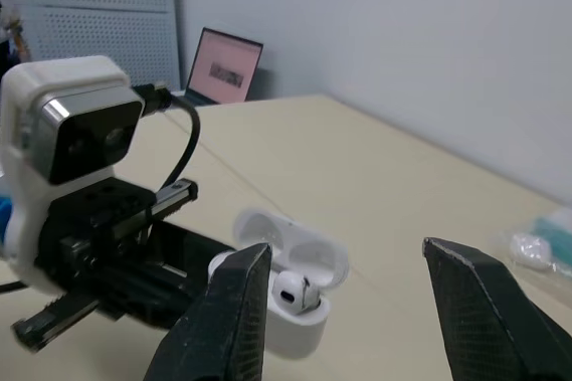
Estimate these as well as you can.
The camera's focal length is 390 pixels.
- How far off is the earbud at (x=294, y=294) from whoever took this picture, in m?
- 0.138 m
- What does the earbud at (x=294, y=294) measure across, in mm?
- 17 mm
